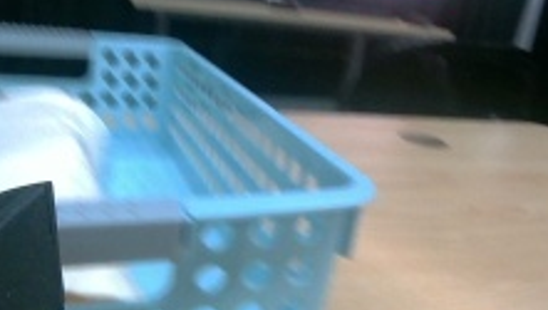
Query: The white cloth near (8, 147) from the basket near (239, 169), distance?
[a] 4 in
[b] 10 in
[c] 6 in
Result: a
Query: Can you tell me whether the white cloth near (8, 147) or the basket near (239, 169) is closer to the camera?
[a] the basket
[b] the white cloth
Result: b
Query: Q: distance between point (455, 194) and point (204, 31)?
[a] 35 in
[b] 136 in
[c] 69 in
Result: c
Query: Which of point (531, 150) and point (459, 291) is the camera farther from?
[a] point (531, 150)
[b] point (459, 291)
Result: a
